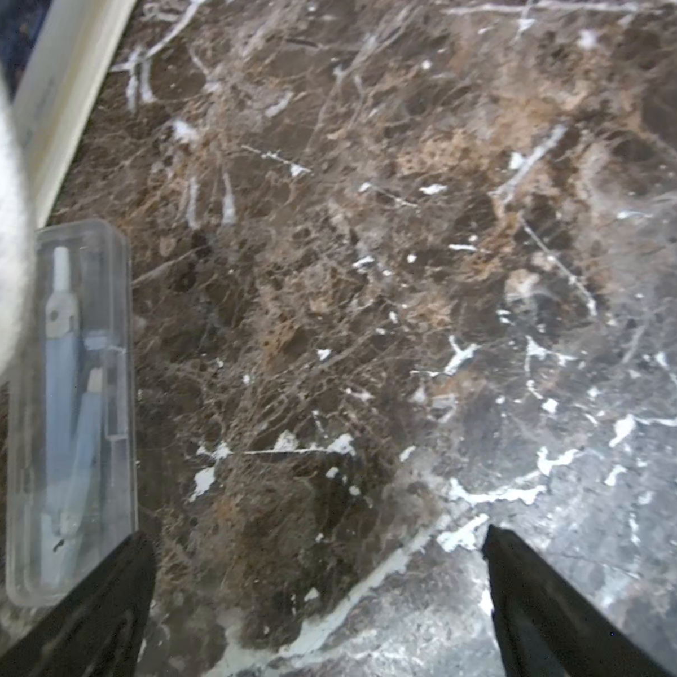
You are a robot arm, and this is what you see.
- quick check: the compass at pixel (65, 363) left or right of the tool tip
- left
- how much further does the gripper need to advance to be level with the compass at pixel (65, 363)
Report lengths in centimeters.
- 7.2 centimeters
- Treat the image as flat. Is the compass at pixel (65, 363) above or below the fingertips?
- above
